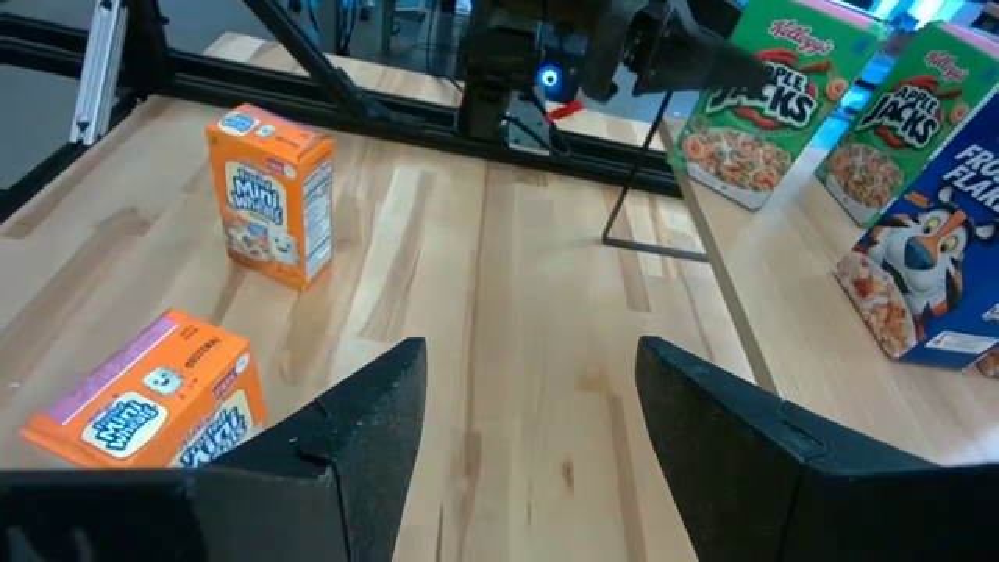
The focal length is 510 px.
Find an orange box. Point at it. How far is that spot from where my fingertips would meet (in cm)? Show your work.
Where the fingertips would meet: at (547, 366), depth ~ 10.9 cm
Orange box: at (269, 155), depth ~ 33.1 cm
Ahead = object depth - fingertip depth = 33.1 - 10.9 = 22.2 cm
Right of the fingertips ~ -16.0 cm
Down from the fingertips ~ -10.0 cm
Total distance = sqrt(ahead**2 + right**2 + down**2) = sqrt(22.2**2 + (-16.0)**2 + (-10.0)**2) = 29.1 cm
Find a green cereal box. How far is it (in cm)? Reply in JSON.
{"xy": [942, 77], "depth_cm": 32.0}
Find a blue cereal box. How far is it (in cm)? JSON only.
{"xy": [917, 273], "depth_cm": 26.1}
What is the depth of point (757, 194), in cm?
34.5
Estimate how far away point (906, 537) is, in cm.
4.6
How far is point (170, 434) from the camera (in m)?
0.20
